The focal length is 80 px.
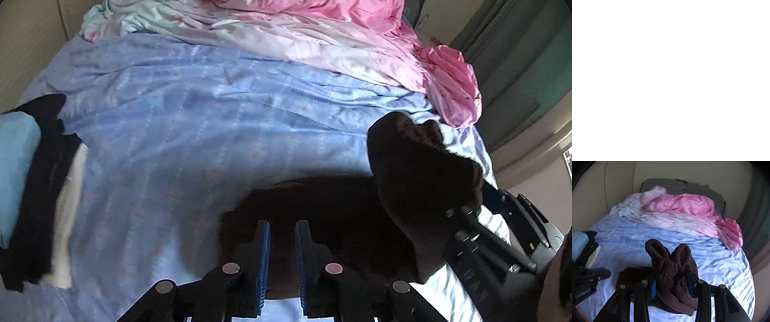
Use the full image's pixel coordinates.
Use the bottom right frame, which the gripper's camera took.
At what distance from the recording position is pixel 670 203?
0.52m

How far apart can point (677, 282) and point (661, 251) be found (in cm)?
6.1

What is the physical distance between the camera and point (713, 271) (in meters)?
0.36

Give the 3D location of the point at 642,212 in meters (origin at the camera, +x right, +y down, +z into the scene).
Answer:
(-0.255, -0.294, 0.579)

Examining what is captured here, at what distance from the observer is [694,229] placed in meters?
0.49

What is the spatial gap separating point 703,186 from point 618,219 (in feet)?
5.22

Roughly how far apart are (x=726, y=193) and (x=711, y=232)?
62.83 inches

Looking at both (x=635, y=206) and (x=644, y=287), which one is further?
(x=635, y=206)

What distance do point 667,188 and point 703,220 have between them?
114.9 centimetres

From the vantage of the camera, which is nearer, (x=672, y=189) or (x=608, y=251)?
(x=608, y=251)

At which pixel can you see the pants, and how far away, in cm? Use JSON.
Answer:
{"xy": [668, 267], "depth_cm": 10.5}

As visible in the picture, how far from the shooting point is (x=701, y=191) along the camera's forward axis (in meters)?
1.13

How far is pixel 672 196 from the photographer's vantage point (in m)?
0.55

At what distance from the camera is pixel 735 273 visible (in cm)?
36.2

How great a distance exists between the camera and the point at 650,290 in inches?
2.76

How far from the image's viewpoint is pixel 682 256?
0.15m

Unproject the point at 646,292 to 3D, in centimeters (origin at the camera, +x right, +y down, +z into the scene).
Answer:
(-2.8, 4.9, 6.8)

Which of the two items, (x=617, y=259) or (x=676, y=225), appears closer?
(x=617, y=259)
